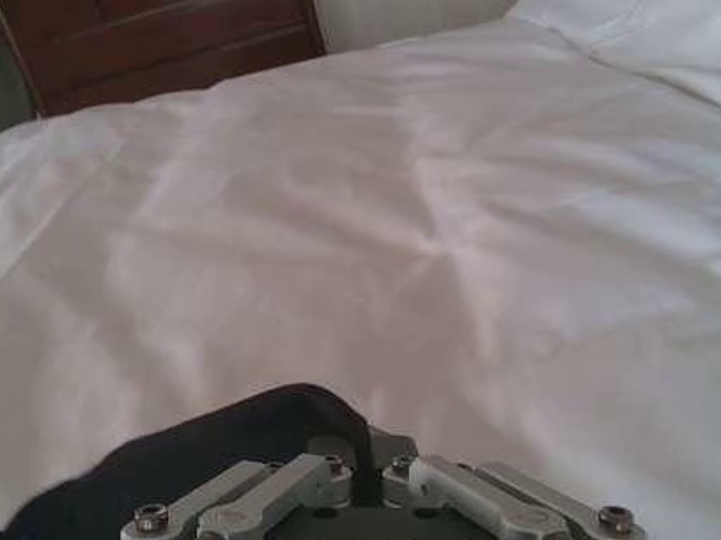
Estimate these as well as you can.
**Question:** Can you tell me whether the spot at pixel (100, 330) or the spot at pixel (677, 87) is closer to the camera?
[A] the spot at pixel (100, 330)
[B] the spot at pixel (677, 87)
**Answer:** A

**Question:** Need to know the nearer one: the spot at pixel (190, 9) or the spot at pixel (424, 29).
[A] the spot at pixel (424, 29)
[B] the spot at pixel (190, 9)
**Answer:** B

**Question:** From the spot at pixel (401, 192), how far is the spot at pixel (677, 87)?
[A] 29.4 cm
[B] 16.4 cm
**Answer:** A

**Question:** does the camera sit more than 100 cm from the spot at pixel (234, 172)
[A] No
[B] Yes
**Answer:** A

